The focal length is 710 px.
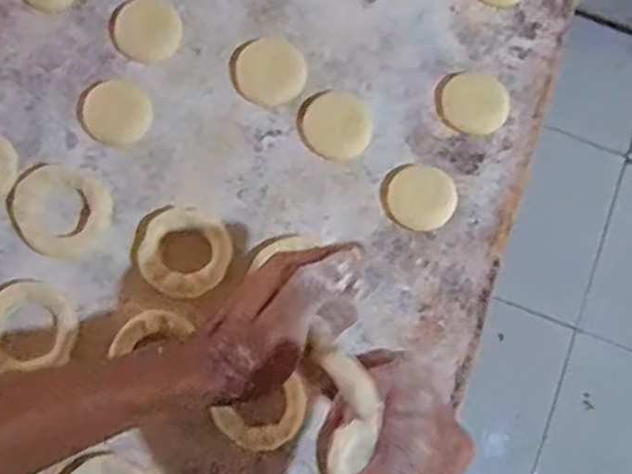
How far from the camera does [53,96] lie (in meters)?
0.490

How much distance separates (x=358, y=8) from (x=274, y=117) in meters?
0.108

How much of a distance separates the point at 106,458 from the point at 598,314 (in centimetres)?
123.7

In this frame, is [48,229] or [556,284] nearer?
[48,229]

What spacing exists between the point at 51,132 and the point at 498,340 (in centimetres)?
111.3

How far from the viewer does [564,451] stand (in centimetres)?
139.7

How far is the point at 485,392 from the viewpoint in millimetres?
1421

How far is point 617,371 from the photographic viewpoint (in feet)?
4.679

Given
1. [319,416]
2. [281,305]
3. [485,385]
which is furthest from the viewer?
[485,385]

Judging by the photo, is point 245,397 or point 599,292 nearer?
point 245,397

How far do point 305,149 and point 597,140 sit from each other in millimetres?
1253

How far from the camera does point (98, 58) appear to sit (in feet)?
1.635

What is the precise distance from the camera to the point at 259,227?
0.487 metres

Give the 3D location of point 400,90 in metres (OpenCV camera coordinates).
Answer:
(0.062, -0.107, 0.523)

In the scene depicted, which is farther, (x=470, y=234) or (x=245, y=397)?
(x=470, y=234)

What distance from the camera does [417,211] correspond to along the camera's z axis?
503 millimetres

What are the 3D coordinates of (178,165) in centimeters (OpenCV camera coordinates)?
(-9.6, -5.0, 49.2)

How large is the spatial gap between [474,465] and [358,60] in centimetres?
108.8

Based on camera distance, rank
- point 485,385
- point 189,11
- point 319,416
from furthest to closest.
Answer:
point 485,385
point 189,11
point 319,416

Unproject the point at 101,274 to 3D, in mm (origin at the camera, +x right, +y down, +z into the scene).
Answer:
(-144, 25, 468)

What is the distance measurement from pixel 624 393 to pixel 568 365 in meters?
0.117

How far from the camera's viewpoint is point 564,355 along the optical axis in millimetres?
1432

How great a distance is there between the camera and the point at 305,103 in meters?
0.508
